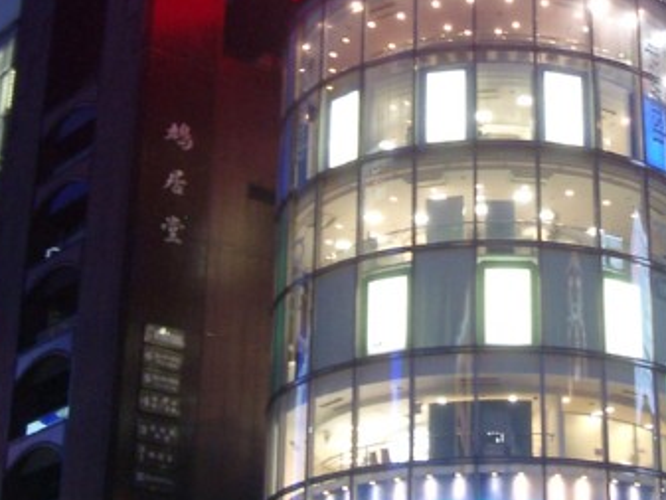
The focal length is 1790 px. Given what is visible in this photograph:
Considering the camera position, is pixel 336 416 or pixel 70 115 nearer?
pixel 336 416

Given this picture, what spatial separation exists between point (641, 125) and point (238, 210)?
15867 mm

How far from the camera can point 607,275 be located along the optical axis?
52943 millimetres

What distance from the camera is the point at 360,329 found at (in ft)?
175

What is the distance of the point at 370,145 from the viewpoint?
55.5 meters

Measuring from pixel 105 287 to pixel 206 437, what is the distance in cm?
631

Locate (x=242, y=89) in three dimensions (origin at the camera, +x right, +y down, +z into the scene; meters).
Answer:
(-3.35, -5.90, 66.11)

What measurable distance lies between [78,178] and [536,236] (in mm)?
21728

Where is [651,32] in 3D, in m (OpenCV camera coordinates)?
(10.35, -7.06, 57.45)

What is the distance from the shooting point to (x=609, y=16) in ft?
186

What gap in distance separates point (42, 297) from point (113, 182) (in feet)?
22.7

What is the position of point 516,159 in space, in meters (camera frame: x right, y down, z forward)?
(5.54, -2.73, 53.77)

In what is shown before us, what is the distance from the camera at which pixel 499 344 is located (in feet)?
169

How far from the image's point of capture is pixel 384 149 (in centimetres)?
5516

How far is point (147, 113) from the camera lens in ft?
209

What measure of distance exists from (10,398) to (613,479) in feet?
83.4

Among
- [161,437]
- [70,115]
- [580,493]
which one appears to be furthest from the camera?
[70,115]

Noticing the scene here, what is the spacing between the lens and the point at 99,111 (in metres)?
66.5

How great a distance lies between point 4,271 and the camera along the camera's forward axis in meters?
70.3

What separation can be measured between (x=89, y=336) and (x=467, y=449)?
16739 mm

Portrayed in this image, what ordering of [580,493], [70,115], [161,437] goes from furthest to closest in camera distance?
[70,115] → [161,437] → [580,493]

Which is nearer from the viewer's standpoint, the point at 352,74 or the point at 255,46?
the point at 352,74
